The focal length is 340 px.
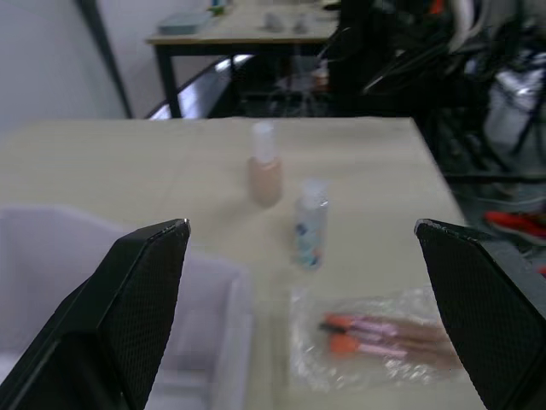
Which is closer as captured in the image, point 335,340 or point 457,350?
point 457,350

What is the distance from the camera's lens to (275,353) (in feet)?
0.94

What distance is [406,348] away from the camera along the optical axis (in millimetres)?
276

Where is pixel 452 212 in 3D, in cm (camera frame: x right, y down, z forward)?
(22.8, 1.3, 42.4)

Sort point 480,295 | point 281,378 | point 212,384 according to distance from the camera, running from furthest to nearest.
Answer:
point 281,378
point 212,384
point 480,295

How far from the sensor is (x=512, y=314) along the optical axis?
0.205 feet

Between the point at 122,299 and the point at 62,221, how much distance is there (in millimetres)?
221

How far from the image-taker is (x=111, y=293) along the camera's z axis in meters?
0.06

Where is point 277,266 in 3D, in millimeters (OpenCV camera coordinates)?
(5, 69, 364)

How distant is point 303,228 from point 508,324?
0.26m

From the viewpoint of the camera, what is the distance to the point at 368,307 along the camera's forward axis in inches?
12.40

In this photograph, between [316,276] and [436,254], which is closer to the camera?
[436,254]

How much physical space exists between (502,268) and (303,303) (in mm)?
270

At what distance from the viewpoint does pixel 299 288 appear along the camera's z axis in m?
0.34

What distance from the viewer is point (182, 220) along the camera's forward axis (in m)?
0.10

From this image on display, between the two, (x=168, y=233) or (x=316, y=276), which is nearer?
(x=168, y=233)

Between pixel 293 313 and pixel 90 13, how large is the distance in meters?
1.19

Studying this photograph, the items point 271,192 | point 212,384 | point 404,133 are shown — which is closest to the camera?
point 212,384

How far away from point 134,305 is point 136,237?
0.058 feet

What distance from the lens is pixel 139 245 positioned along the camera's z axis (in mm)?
73

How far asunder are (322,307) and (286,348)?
0.05 meters

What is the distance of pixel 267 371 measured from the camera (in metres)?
0.27

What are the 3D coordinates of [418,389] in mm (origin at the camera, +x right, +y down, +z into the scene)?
(112, 145, 256)
